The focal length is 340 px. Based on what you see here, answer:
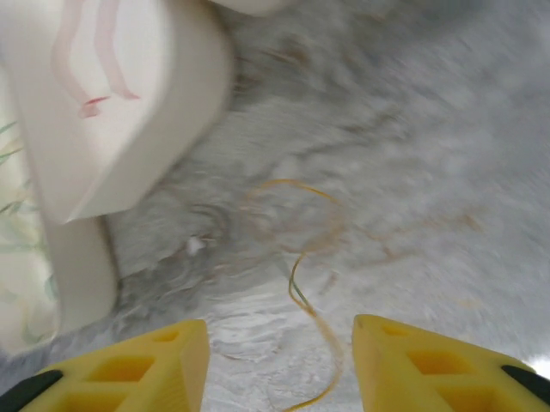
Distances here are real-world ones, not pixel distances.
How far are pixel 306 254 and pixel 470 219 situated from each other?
115 millimetres

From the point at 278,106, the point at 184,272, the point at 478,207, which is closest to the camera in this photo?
the point at 478,207

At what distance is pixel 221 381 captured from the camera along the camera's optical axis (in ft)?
1.079

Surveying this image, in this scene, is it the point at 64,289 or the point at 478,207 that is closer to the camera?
the point at 478,207

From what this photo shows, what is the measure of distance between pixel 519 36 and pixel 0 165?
720 millimetres

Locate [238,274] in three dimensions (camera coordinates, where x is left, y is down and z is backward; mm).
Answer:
(34, 61, -302)

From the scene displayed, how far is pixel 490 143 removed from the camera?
0.182 m

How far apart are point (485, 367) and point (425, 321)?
0.163m

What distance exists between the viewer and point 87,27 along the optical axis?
413 mm

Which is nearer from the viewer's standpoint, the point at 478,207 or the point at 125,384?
the point at 125,384

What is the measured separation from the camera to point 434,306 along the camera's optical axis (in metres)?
0.206

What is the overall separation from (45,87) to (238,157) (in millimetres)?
303

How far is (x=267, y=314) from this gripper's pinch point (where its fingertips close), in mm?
201

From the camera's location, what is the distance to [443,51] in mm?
191

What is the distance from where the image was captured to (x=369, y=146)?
0.222m

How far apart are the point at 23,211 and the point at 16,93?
0.915 feet

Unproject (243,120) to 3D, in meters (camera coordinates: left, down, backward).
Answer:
(0.027, -0.073, -0.283)

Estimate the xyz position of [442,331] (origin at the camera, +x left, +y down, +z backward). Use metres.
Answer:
(-0.102, 0.077, -0.204)

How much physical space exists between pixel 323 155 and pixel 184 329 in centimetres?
18.2

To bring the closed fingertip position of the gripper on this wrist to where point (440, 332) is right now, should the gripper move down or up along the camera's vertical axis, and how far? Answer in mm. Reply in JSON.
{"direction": "down", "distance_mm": 42}

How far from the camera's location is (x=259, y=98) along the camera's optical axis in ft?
0.891

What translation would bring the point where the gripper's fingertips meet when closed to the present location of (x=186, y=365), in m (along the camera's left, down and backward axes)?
(0.021, 0.001, 0.017)

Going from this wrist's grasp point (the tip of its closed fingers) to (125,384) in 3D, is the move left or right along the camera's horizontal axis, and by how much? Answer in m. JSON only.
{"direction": "left", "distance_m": 0.029}

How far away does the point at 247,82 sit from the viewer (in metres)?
0.277

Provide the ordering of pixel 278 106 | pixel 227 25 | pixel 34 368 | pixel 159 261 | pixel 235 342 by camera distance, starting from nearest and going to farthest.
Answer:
pixel 278 106, pixel 227 25, pixel 235 342, pixel 159 261, pixel 34 368

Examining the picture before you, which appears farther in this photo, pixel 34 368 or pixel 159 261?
pixel 34 368

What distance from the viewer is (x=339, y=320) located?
246 mm
